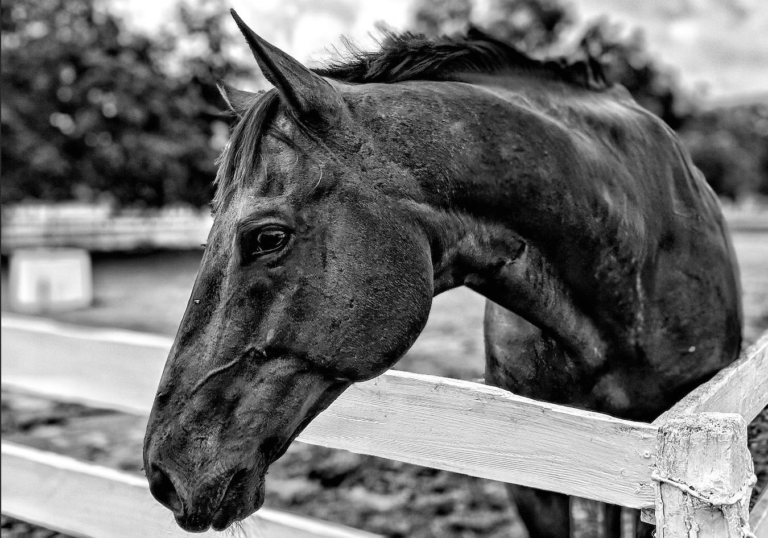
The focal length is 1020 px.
Does the fence post at (702,478) appear closer to the camera than the spot at pixel (623,362) in this picture?

yes

Does the spot at pixel (594,220) appear closer to the camera than the spot at pixel (231,276) in this picture?

no

If I'm looking through this camera, how far away is the black horse at (425,230)? Answer in a sentence.

The camera is separated from the black horse at (425,230) by 4.9 feet.

Estimate the camera's range to the spot at pixel (536,272). Answer in a sentence.

Along the camera's viewing axis, the spot at pixel (536,272) is 5.3 feet out.

Report the point-to-point distance between the spot at pixel (623,362) and the spot at pixel (594,220). Answer in a sentence.

The estimated distance from the spot at pixel (594,220) to the spot at pixel (623,362) is 0.9 feet.

how far is it the fence post at (702,478) to the black horse at (425,230)
Answer in a sentence.

The distance from the fence post at (702,478) to the black horse at (425,230) is 1.7 feet.

